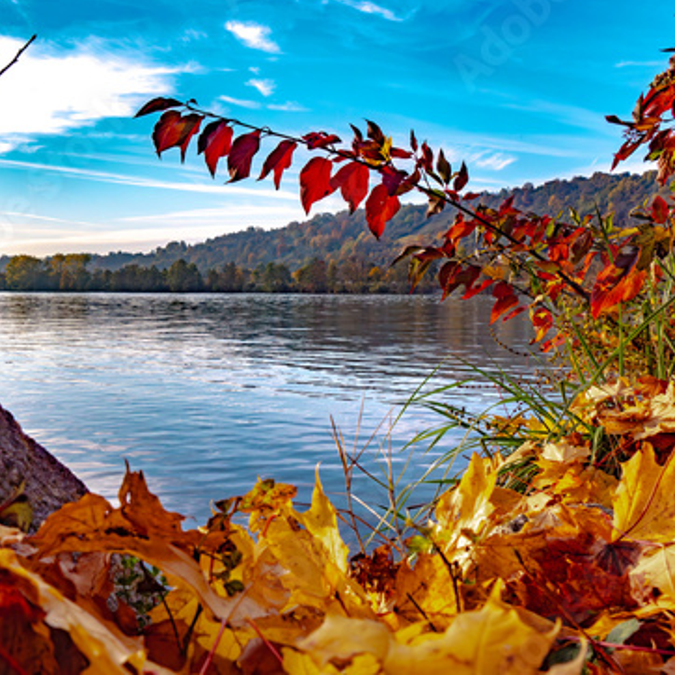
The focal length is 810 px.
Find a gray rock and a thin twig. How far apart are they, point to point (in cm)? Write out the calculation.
Gray rock: at (10, 465), depth ~ 112.4 cm
Thin twig: at (426, 191), depth ~ 109.4 cm
Difference across the image ~ 68.7 cm
Depth difference = 112.4 - 109.4 = 3.0 cm
Distance = sqrt(difference across the image**2 + depth difference**2) = sqrt(68.7**2 + 3.0**2) = 68.8 cm
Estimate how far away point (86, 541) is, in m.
0.723
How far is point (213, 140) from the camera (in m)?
1.043
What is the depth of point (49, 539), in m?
0.724
